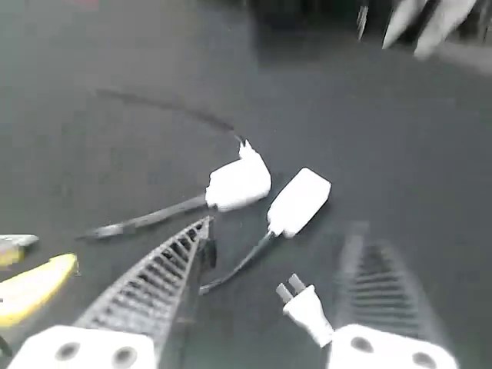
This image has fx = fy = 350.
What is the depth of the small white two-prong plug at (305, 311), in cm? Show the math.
Actual size ≈ 2.6 cm
Endpoints: (291, 318), (321, 304)
Size in pixels = √((321 - 291)² + (318 - 304)²) = 33 px
Distance = focal length · actual size / size in pixels = 350 · 2.6 / 33 = 27.6 cm
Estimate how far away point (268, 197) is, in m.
0.329
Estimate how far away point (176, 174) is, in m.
0.354
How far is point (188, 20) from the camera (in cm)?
48.2
